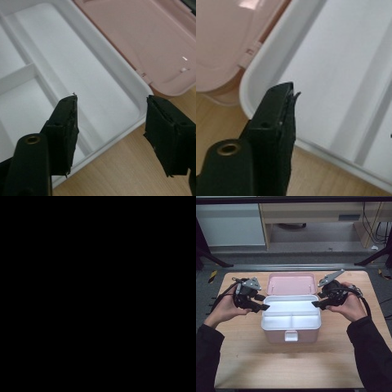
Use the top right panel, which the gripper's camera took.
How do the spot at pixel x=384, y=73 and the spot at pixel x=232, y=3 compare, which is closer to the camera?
Between the spot at pixel x=384, y=73 and the spot at pixel x=232, y=3, the one closer to the camera is the spot at pixel x=384, y=73.
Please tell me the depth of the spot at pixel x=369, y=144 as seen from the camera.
The scene depth at the spot at pixel x=369, y=144 is 168 mm.
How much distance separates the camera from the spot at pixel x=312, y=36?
The distance between the lens and the spot at pixel x=312, y=36 is 198 mm.
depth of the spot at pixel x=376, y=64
The spot at pixel x=376, y=64 lies at roughly 183 mm from the camera.
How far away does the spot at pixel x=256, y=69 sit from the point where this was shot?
The distance between the lens and the spot at pixel x=256, y=69 is 170 mm.
